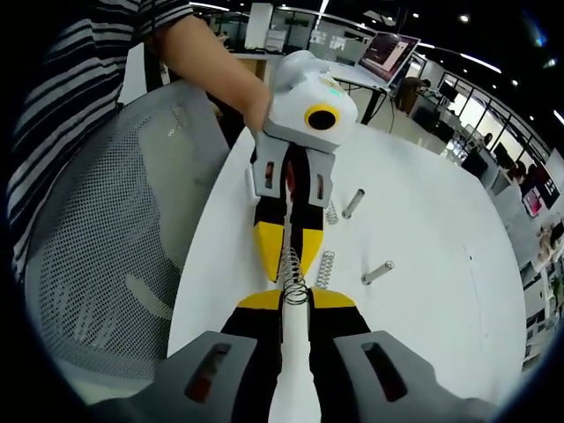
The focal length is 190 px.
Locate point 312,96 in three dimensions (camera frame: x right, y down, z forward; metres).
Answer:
(0.015, -0.071, 0.103)

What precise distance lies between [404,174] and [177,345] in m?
0.577

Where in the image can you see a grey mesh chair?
(115,263)

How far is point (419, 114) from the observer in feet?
11.406

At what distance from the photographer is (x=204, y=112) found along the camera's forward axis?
0.921ft

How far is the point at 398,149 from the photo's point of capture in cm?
51.9

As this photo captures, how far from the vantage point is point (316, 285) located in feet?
0.710

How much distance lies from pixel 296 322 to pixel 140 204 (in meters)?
0.248

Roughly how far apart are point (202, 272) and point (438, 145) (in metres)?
4.913

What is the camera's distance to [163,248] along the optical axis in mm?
217

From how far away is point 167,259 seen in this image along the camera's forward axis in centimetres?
21.9

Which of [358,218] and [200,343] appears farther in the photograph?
[358,218]

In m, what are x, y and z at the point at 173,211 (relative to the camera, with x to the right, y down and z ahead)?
(-0.173, 0.004, 0.240)

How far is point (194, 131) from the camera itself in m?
0.269

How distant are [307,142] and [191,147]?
0.219 m

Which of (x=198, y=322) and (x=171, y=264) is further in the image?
(x=171, y=264)

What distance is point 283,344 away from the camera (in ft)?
0.547

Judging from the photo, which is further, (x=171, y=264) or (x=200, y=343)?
(x=171, y=264)

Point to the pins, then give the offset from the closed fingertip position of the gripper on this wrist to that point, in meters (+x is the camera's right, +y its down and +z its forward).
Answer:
[377,272], offset (0.104, 0.017, 0.075)
